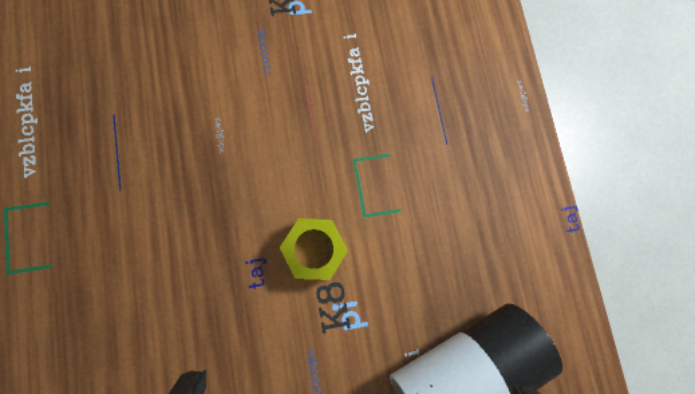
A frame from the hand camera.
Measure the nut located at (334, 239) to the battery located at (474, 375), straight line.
That's roughly 7.6 centimetres.
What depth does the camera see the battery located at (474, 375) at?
It's 16.7 centimetres away.
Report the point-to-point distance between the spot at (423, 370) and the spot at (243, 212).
Estimated: 10.2 centimetres.
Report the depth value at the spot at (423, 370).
Somewhere near 17.2 centimetres.
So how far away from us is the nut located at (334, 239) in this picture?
Estimated at 18.5 centimetres.
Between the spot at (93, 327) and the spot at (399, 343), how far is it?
The distance is about 13.3 centimetres.
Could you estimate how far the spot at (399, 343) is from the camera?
It's roughly 19.6 centimetres from the lens.
